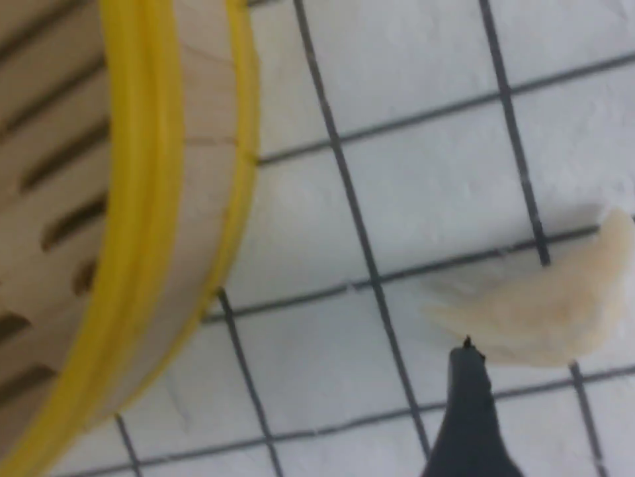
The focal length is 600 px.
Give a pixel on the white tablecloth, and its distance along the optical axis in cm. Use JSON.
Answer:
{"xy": [430, 132], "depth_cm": 16.7}

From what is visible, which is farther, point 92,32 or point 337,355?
point 337,355

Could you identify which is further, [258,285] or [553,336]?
[258,285]

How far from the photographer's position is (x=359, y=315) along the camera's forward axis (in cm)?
18.0

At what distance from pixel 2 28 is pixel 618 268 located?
0.570 ft

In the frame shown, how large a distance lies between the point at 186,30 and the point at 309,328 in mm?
94

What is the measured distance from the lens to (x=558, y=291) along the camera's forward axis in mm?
162

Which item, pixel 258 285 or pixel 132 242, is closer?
pixel 132 242

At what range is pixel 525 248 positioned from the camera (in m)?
0.166

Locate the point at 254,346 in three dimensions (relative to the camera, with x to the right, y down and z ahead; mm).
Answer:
(-20, 34, 190)

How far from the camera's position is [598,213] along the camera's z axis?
16.0 centimetres

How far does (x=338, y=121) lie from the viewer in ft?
0.565

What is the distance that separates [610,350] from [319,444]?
0.093 metres

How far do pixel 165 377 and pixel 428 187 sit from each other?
105 millimetres

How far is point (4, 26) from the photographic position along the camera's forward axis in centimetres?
16.0

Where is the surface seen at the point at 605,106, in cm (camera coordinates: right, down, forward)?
(7.7, -3.5, 15.6)

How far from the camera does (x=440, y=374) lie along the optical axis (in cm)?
17.7

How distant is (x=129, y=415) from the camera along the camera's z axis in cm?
20.6
